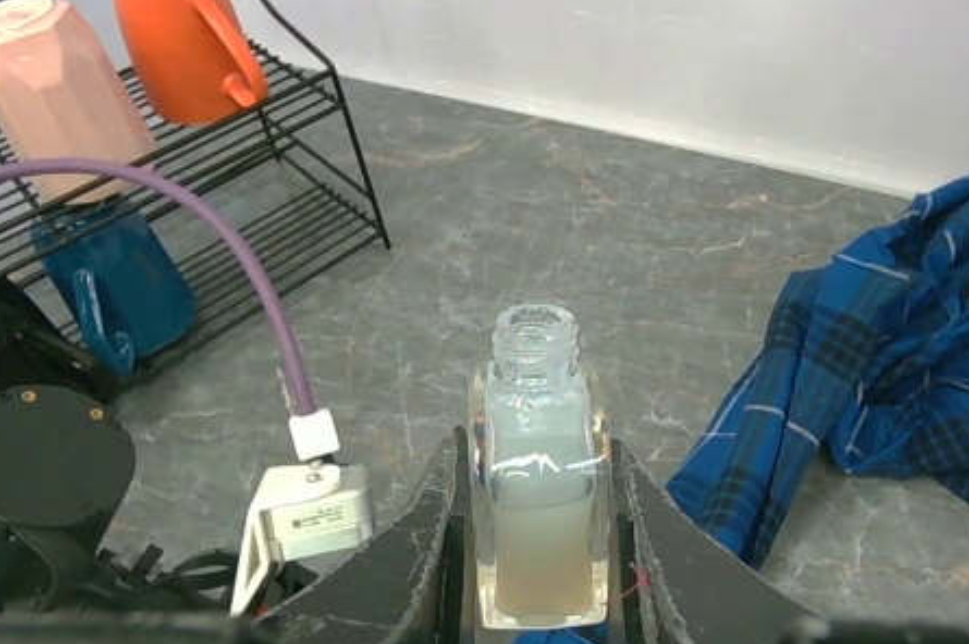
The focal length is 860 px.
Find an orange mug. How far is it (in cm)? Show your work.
Pixel: (199, 70)
Edges: (132, 54), (232, 7)
Apparent span = √((232 − 132)² + (54 − 7)²) = 110 px
Physical span ≈ 7.7 cm
Depth = focal length × physical span ÷ apparent span = 860 × 7.7 ÷ 110 = 60.2 cm
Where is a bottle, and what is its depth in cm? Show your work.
Pixel: (543, 514)
Edges: (474, 467), (609, 465)
Apparent span = √((609 − 474)² + (467 − 465)²) = 135 px
Physical span ≈ 2.1 cm
Depth = focal length × physical span ÷ apparent span = 860 × 2.1 ÷ 135 = 13.4 cm
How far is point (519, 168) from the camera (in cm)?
78.9
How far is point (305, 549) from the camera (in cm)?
33.1
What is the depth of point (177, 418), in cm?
61.2
